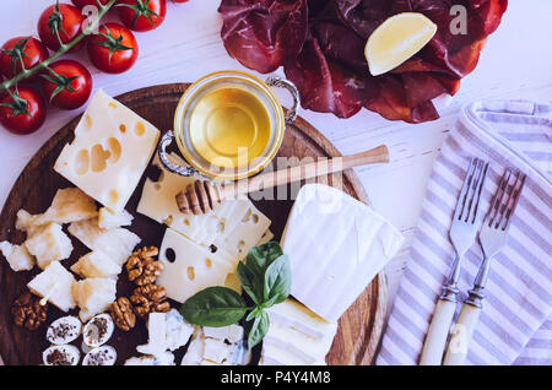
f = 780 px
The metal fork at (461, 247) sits 585 millimeters from the camera.
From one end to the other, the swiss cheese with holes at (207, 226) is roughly 94 millimeters.
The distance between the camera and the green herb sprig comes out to 553 millimeters.
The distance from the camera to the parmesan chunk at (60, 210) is 573 millimeters.
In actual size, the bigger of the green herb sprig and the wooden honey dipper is the wooden honey dipper.
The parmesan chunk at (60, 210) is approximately 23 millimeters in width.
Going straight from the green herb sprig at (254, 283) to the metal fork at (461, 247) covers 159 millimeters.
